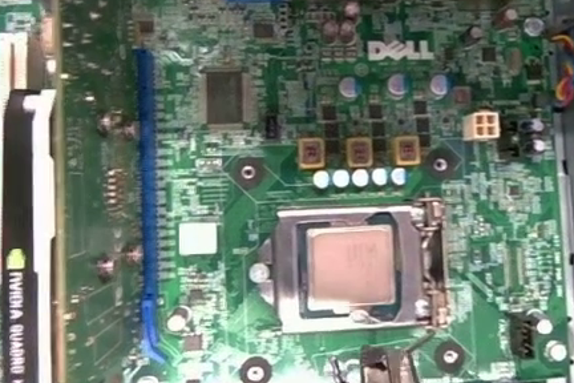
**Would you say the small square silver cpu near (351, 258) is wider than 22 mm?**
Yes.

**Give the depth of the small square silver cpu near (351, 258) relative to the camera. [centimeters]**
About 19.8 cm.

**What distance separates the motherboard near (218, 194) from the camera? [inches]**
About 7.9 in.

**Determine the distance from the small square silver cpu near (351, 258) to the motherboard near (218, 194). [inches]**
About 2.2 in.

